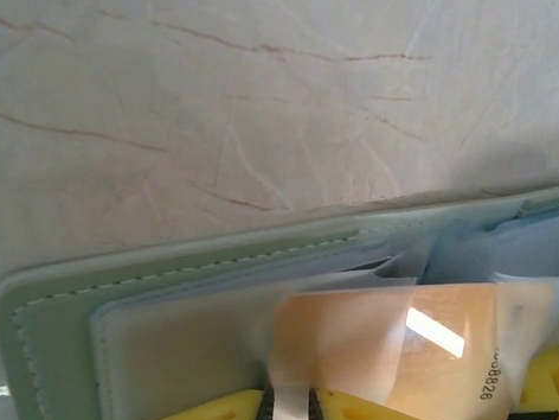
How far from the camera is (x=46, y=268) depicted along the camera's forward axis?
0.063 m

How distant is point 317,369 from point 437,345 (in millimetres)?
25

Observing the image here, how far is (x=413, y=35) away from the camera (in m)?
0.072

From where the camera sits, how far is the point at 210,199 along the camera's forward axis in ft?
0.228

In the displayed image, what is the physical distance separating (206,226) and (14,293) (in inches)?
1.09

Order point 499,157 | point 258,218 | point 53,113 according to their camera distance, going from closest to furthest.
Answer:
point 53,113
point 258,218
point 499,157

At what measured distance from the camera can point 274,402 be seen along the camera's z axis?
86 mm

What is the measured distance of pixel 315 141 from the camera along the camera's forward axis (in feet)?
0.240

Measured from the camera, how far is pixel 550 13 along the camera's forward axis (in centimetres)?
8.3

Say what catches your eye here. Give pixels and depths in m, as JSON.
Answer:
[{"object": "tan-orange card", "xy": [364, 331], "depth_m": 0.087}]

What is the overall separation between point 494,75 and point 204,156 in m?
0.055

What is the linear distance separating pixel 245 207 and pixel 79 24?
0.110 ft

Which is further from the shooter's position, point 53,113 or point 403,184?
point 403,184

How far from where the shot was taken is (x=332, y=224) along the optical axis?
8.3cm

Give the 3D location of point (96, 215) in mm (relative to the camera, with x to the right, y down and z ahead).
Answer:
(-24, 1, 62)

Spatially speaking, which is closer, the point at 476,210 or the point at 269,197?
the point at 269,197

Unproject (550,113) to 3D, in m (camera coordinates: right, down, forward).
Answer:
(0.057, -0.020, 0.097)

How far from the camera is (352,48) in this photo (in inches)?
2.69
